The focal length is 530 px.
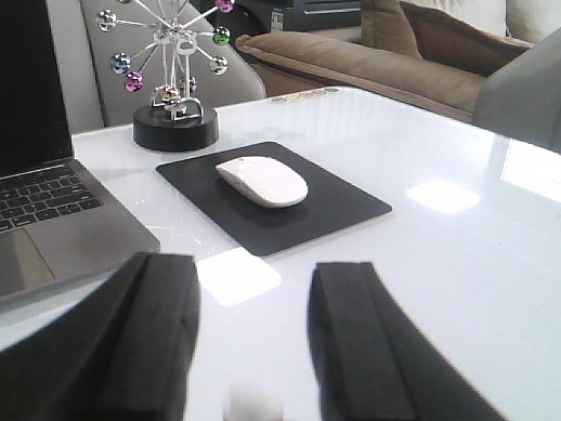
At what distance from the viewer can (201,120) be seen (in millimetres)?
651

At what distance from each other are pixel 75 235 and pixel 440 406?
1.330 feet

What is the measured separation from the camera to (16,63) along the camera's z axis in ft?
1.646

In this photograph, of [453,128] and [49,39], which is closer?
[49,39]

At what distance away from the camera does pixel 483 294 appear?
16.91 inches

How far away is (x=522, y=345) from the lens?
0.381m

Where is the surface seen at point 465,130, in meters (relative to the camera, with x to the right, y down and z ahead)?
(0.268, -0.117, 0.784)

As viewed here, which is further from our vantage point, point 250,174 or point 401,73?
point 401,73

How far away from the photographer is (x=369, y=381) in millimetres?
80

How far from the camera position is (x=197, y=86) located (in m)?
0.828

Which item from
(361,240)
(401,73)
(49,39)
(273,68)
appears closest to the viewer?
(361,240)

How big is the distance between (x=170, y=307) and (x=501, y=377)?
1.033 ft

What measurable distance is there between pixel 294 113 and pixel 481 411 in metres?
0.760

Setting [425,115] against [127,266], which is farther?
[425,115]

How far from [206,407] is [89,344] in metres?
0.244

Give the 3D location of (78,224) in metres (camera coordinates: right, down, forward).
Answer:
(-0.171, 0.012, 0.449)

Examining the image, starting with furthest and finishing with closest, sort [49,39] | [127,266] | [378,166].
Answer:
[378,166] > [49,39] > [127,266]

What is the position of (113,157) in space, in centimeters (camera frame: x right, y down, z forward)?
(-19.2, -6.1, 60.5)

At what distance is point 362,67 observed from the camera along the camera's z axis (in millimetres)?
1292

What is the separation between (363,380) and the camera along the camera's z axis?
0.262 ft

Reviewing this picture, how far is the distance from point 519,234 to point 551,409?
218mm

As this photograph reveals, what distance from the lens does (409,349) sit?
0.088 metres

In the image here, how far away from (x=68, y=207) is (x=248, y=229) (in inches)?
6.37
